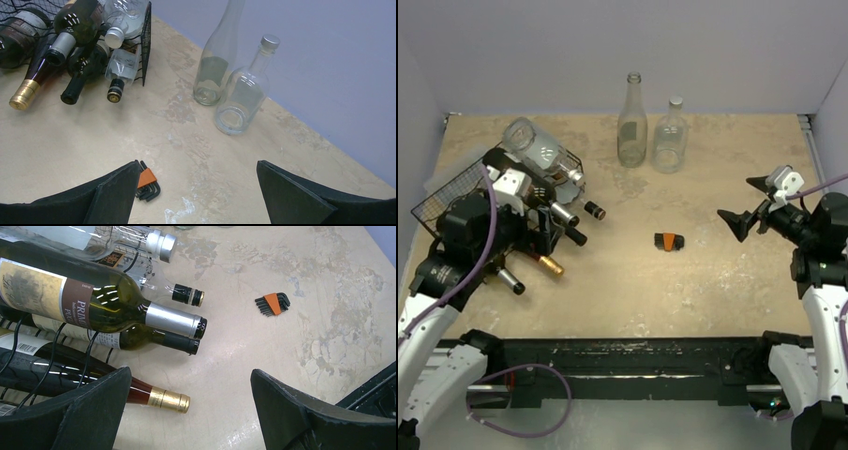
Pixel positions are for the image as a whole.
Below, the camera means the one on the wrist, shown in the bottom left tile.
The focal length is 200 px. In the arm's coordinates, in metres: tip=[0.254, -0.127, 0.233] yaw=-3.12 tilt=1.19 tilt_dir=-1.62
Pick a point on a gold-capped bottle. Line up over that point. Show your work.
Gold-capped bottle: at (168, 399)
Going straight down, the gripper lands at: (173, 391)
Offset right in the image ≈ -0.006 m
Offset up in the image ≈ -0.012 m
Image right, in the arm's axes = (cos(yaw), sin(yaw)) = (cos(-3.12), sin(-3.12)) = (-1.000, -0.022)
Image up, in the arm's axes = (-sin(yaw), cos(yaw)) = (0.022, -1.000)
Move = offset right × image right + offset up × image up = -0.006 × (-1.000, -0.022) + (-0.012) × (0.022, -1.000) = (0.006, 0.012) m
Target = tip + move = (0.254, -0.127) + (0.006, 0.012) = (0.260, -0.115) m
Length of the move = √(0.006² + 0.012²) = 0.013 m
Lined up already (within 0.02 m)? 0.013 < 0.02, so yes
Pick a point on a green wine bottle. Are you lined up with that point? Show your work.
Green wine bottle: at (117, 307)
Going straight down, the gripper lands at: (173, 391)
Offset right in the image ≈ -0.070 m
Offset up in the image ≈ 0.074 m
Image right, in the arm's axes = (cos(yaw), sin(yaw)) = (cos(-3.12), sin(-3.12)) = (-1.000, -0.022)
Image up, in the arm's axes = (-sin(yaw), cos(yaw)) = (0.022, -1.000)
Move = offset right × image right + offset up × image up = -0.070 × (-1.000, -0.022) + 0.074 × (0.022, -1.000) = (0.072, -0.072) m
Target = tip + move = (0.254, -0.127) + (0.072, -0.072) = (0.326, -0.199) m
Length of the move = √(0.072² + (-0.072)²) = 0.102 m
Lined up (within 0.02 m)? 0.102 ≥ 0.02, so no
